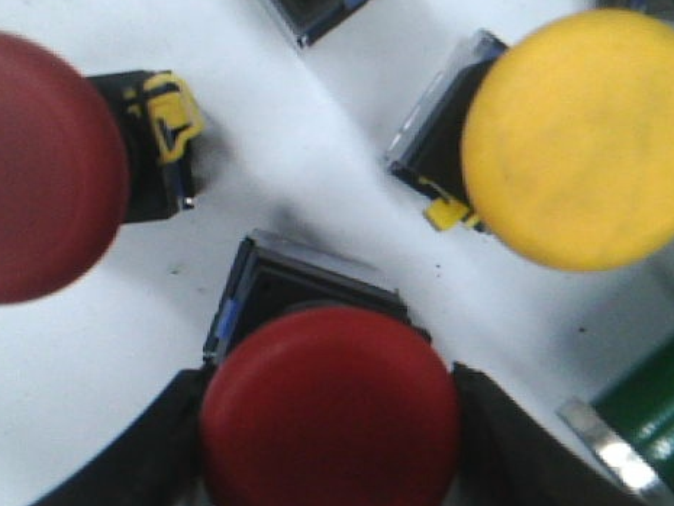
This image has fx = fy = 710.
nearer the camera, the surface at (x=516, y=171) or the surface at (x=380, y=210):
the surface at (x=516, y=171)
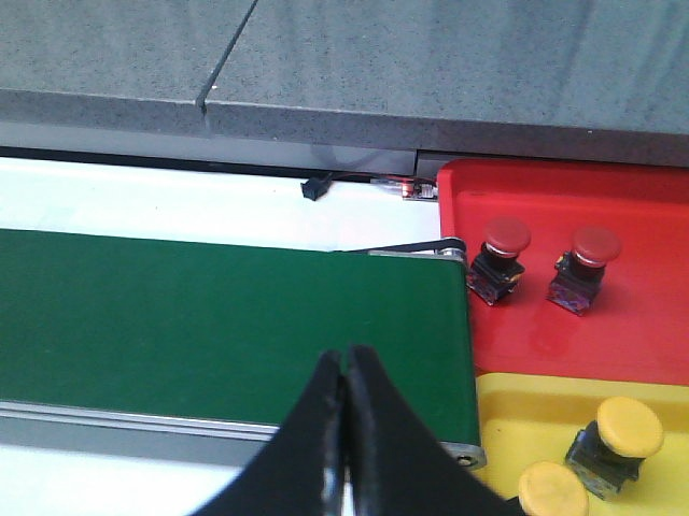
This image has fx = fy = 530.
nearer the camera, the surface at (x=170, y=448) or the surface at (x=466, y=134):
the surface at (x=170, y=448)
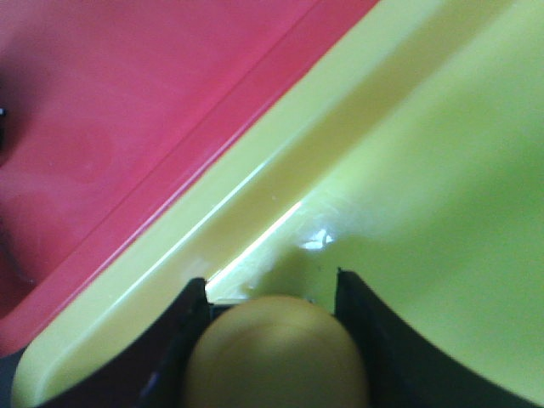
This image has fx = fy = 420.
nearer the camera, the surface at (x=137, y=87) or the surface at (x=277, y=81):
the surface at (x=277, y=81)
